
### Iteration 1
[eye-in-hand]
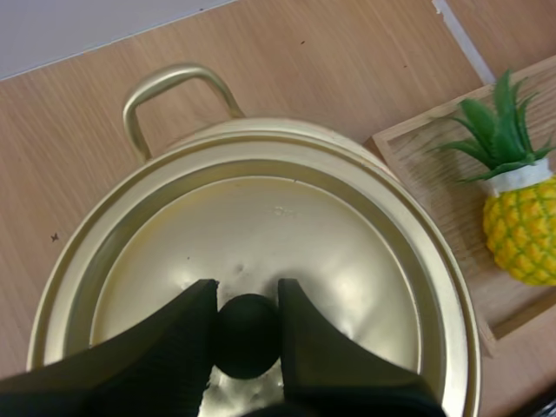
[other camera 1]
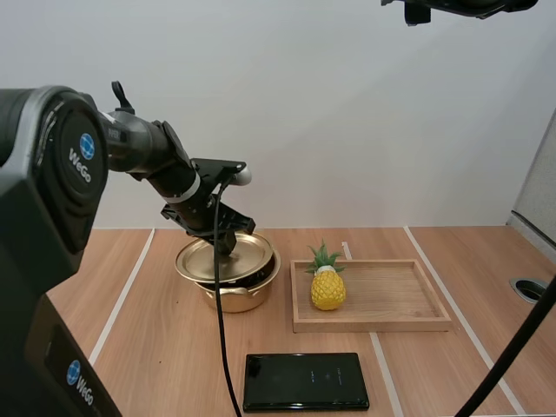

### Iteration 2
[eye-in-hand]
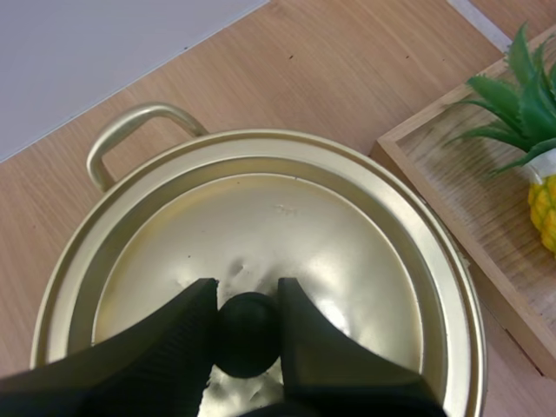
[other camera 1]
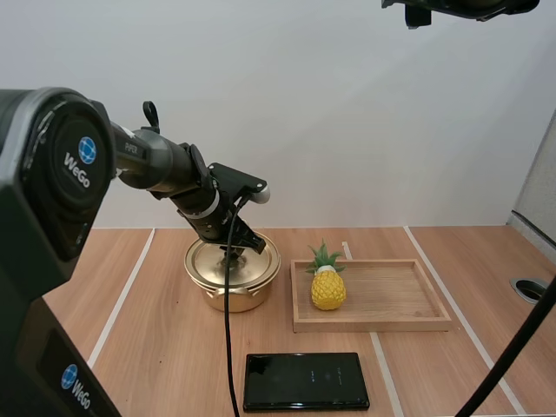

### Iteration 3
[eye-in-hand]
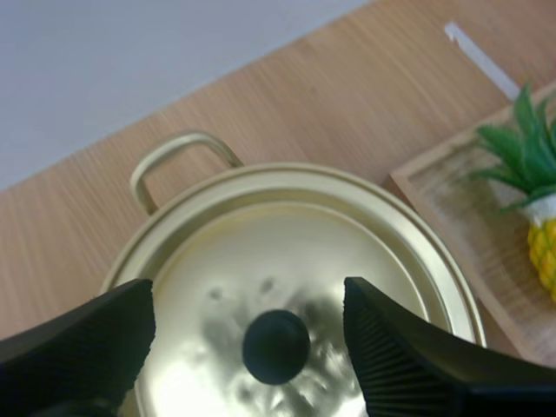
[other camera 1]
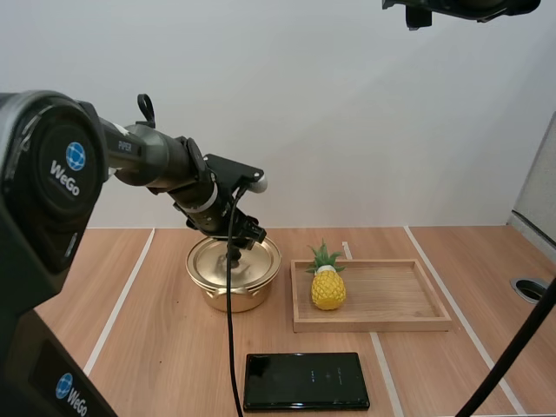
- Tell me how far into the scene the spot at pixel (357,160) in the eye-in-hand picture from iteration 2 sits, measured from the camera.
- Roughly 147 millimetres from the viewpoint.
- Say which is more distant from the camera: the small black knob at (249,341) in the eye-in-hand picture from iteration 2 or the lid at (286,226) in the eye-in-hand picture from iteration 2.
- The lid is deeper.
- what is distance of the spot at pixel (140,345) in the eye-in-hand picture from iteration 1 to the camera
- Somewhere near 73 millimetres.
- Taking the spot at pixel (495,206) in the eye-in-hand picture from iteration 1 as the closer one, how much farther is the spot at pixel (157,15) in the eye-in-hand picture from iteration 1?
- Around 43 millimetres deeper.
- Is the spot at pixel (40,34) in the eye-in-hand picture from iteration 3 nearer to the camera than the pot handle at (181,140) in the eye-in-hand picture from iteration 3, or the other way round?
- It looks like the pot handle at (181,140) in the eye-in-hand picture from iteration 3 is nearer.
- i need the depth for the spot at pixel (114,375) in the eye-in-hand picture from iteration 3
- Approximately 91 millimetres.
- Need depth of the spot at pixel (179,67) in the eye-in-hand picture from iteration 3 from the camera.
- Looks like 276 millimetres.
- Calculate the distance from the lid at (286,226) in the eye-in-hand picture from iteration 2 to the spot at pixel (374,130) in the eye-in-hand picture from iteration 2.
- Close to 122 millimetres.
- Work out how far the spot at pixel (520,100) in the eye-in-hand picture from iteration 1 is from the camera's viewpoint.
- The depth is 266 millimetres.
